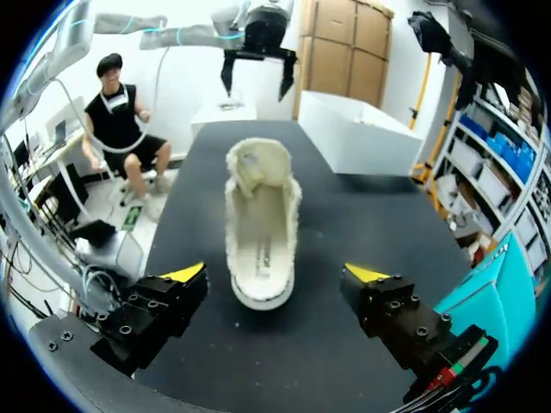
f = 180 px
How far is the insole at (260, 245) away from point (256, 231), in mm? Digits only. 26
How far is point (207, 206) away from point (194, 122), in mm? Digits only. 1058
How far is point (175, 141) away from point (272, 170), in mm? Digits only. 1642
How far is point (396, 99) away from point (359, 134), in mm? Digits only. 1489
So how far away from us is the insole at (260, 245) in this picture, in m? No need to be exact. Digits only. 0.25
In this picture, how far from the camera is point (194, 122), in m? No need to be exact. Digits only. 1.09
